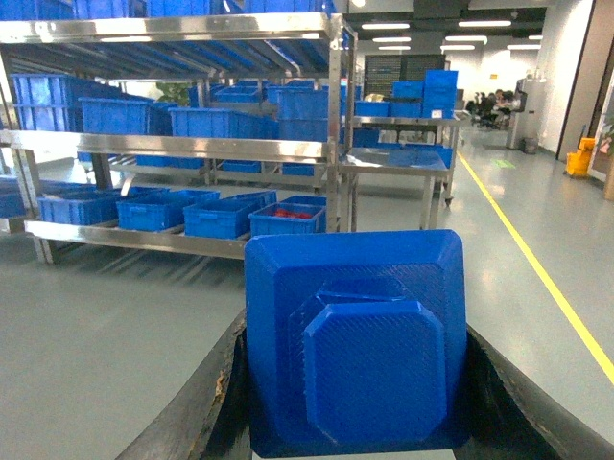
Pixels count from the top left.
**Question:** How far is the point at (318,255) from me, looking through this camera?
**Answer:** I'd say 7.7 cm.

**Question:** whats closer to the camera the point at (255,18) or the point at (274,247)
**Answer:** That's the point at (274,247).

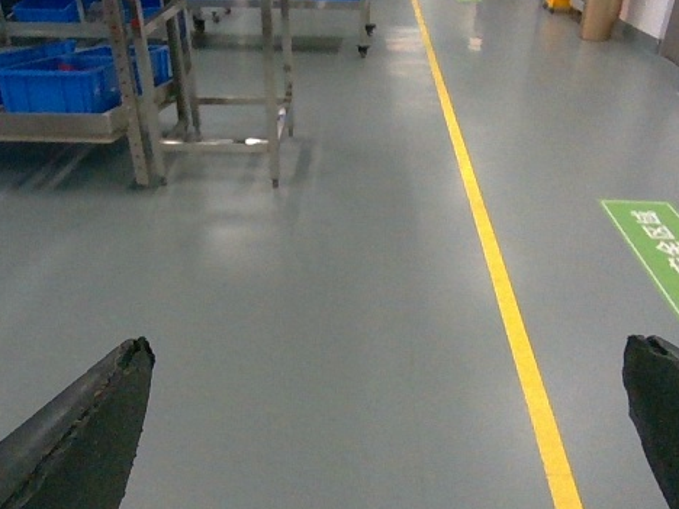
**Question:** How far is the point at (630,377) from me, looking through this camera?
**Answer:** I'd say 10.1 cm.

**Question:** whats closer to the camera the point at (672,431) or the point at (70,86)
**Answer:** That's the point at (672,431).

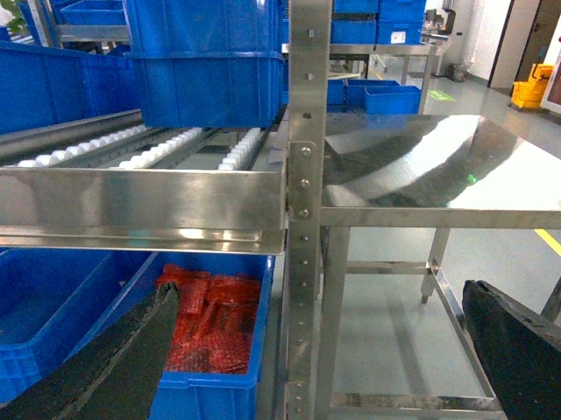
**Question:** How far is the point at (178,22) from me, looking through this camera?
**Answer:** I'd say 77.7 cm.

**Question:** whats closer to the camera the point at (80,302) or the point at (479,295)
**Answer:** That's the point at (479,295).

